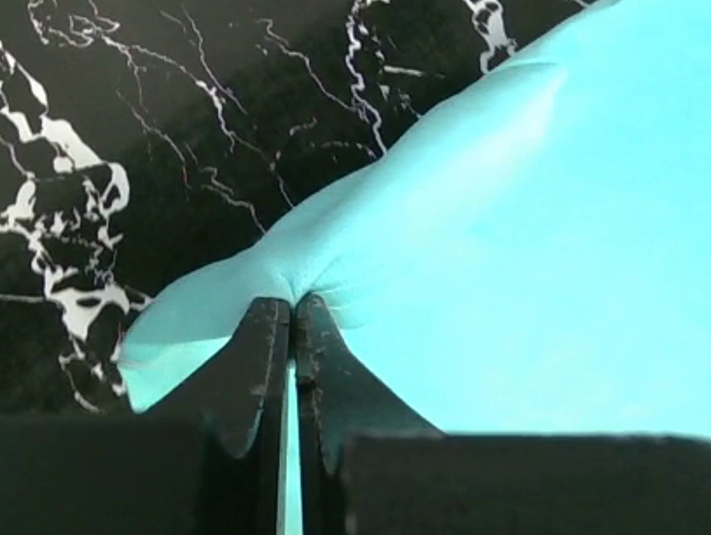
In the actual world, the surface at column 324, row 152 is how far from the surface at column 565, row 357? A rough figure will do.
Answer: About 14 cm.
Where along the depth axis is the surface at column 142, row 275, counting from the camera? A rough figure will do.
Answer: About 28 cm.
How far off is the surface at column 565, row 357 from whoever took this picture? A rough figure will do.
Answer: About 31 cm.
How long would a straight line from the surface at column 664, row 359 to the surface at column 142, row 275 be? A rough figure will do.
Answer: About 24 cm.
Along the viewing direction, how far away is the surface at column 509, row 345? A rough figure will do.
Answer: About 31 cm.
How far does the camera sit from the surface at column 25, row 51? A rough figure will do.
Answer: About 27 cm.
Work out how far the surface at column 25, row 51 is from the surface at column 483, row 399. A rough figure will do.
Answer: About 25 cm.
